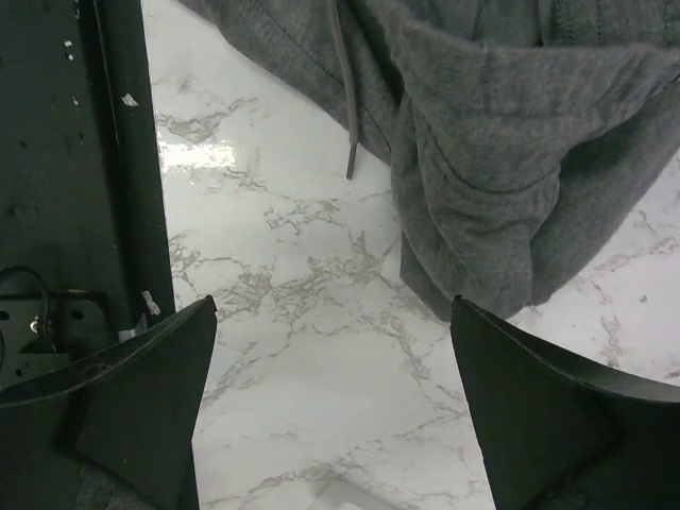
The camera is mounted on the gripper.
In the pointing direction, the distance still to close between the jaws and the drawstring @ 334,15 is 115 millimetres.
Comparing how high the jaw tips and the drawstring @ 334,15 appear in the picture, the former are lower.
